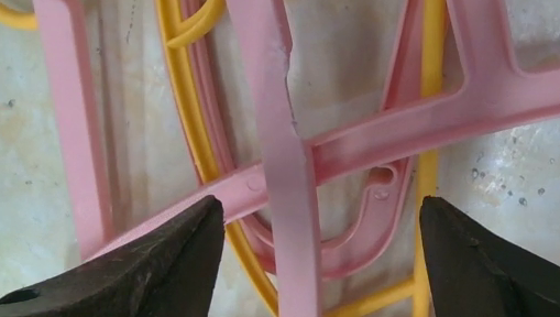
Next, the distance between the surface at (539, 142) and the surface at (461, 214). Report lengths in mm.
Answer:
63 millimetres
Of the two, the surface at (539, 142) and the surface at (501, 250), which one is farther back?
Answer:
The surface at (539, 142)
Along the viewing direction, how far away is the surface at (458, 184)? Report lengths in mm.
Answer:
173 millimetres
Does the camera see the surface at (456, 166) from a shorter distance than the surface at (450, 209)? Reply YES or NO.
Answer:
NO
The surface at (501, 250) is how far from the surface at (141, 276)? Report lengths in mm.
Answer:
70 millimetres
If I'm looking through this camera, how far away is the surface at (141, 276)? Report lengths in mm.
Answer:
89 millimetres
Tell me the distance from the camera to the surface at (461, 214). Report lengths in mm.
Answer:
119 millimetres
